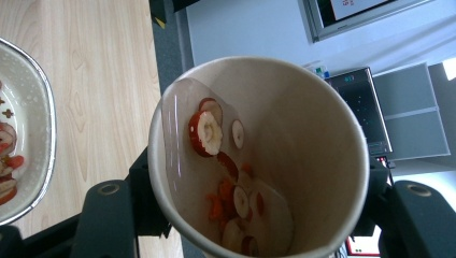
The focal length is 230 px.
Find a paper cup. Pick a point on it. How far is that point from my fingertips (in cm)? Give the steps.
Where the fingertips would meet: at (245, 142), depth ≈ 11.2 cm
Paper cup: at (258, 156), depth ≈ 12.5 cm
Forward = object depth - fingertip depth = 12.5 - 11.2 = 1.3 cm
Right of the fingertips ≈ 0.8 cm
Down from the fingertips ≈ 0.8 cm
Distance = √(forward² + right² + down²) = √(1.3² + 0.8² + 0.8²) = 1.7 cm
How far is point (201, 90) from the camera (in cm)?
9.3
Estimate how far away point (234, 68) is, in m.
0.095
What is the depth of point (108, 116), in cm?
39.1
